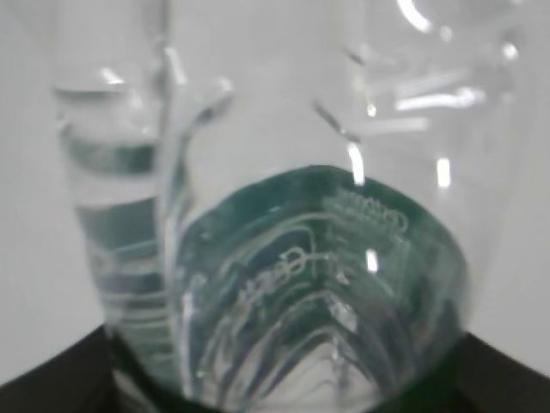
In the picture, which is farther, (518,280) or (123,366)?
(518,280)

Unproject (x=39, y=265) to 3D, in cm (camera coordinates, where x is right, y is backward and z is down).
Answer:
(-17.0, -30.3, 5.3)

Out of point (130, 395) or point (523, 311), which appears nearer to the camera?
point (130, 395)

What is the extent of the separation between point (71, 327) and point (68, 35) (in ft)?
0.72

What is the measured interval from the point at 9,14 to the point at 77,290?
7.99 inches

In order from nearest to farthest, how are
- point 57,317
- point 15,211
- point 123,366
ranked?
point 123,366
point 15,211
point 57,317

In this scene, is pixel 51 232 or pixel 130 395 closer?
pixel 130 395

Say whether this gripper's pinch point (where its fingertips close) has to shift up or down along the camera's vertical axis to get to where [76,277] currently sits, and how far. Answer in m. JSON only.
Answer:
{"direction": "down", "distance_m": 0.043}

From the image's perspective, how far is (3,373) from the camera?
28.8 cm

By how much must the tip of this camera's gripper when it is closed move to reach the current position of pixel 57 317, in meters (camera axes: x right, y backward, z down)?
(-0.166, -0.202, 0.070)

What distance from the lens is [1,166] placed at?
0.27m

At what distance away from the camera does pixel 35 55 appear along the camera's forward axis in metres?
0.28

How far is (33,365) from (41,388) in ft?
0.98

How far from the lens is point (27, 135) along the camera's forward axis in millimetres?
283

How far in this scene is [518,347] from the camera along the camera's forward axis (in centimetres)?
32.9

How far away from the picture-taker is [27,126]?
28.2cm

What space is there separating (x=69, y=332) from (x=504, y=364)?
34.2 centimetres

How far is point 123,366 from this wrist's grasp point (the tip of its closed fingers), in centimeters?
5.6

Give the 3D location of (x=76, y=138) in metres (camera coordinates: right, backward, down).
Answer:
(-0.146, -0.309, -0.038)

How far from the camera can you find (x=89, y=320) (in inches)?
13.89

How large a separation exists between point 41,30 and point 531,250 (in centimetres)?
39.2

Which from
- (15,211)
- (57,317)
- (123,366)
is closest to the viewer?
(123,366)

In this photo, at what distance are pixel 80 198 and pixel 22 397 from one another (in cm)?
28.0

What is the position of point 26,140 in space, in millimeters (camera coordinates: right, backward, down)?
(-167, -283, -33)

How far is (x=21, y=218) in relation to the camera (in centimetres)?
28.6

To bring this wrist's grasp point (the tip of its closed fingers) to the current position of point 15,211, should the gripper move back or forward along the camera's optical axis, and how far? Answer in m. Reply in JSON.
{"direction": "forward", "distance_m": 0.161}

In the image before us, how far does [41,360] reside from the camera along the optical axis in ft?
1.03
